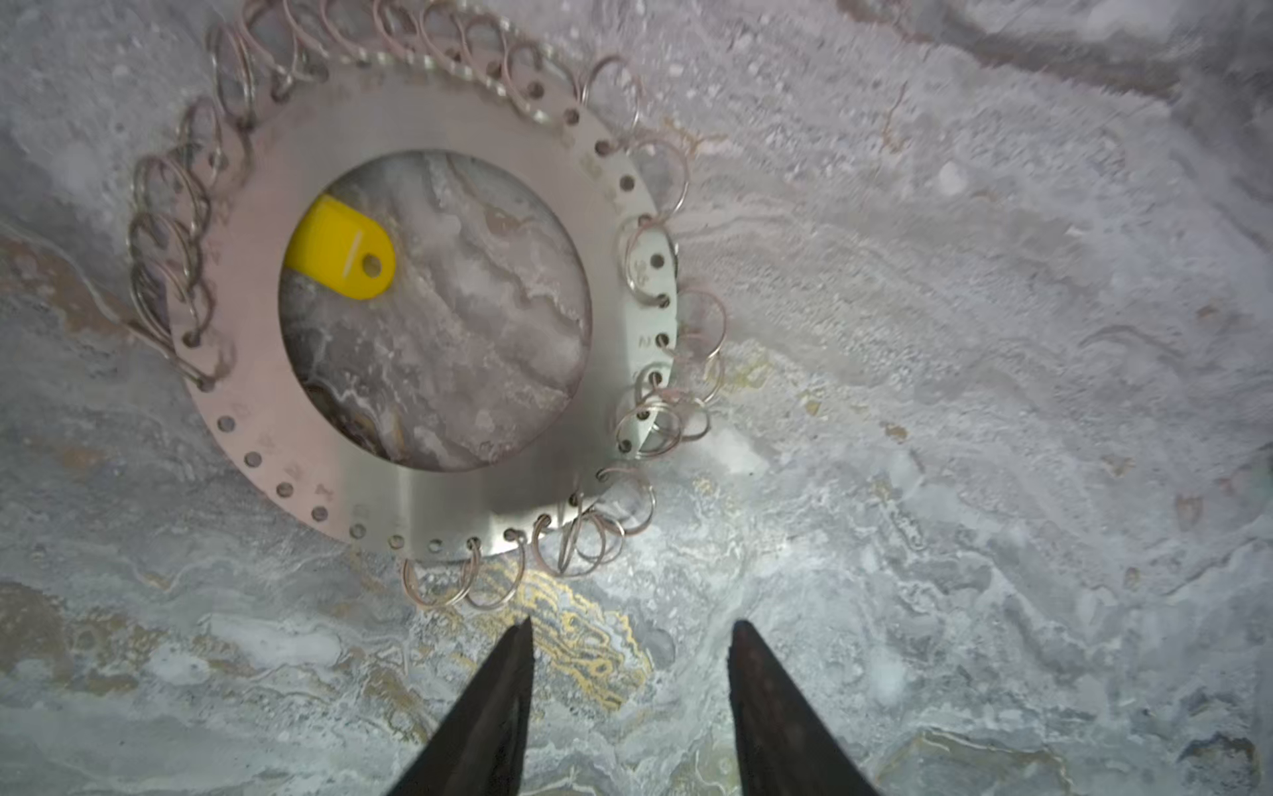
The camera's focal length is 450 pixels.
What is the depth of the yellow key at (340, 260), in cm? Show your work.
Real span ≈ 2.2 cm
Edges: (327, 286), (364, 215)
Span in the image = √((364 - 327)² + (286 - 215)²) = 80 px
Distance = focal length · real span / span in the image = 450 · 2.2 / 80 = 12.4 cm
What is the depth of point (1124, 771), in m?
0.20
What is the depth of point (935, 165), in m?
0.15
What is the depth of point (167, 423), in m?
0.13
